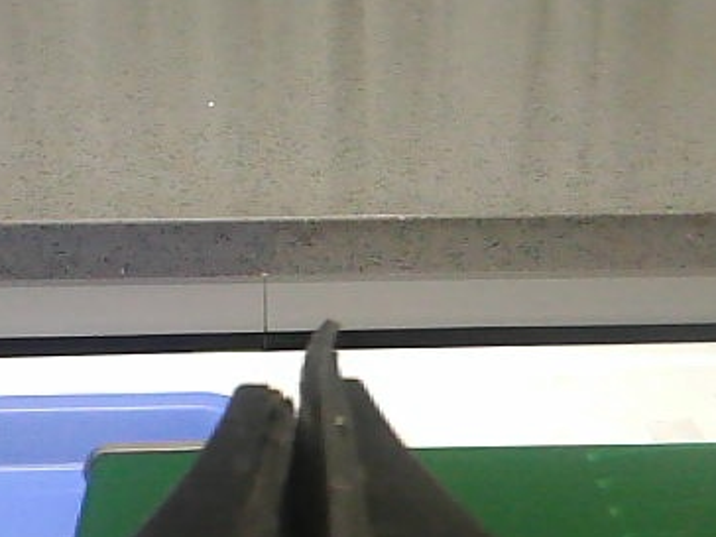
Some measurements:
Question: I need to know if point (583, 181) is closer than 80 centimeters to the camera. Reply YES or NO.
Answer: YES

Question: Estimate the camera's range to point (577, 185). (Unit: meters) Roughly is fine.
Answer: 0.60 meters

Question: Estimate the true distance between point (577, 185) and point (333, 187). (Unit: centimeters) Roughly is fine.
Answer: 15 centimeters

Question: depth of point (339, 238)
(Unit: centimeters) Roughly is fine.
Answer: 57 centimeters

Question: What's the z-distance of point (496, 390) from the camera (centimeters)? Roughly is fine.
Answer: 58 centimeters

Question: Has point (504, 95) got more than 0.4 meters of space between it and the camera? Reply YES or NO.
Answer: YES

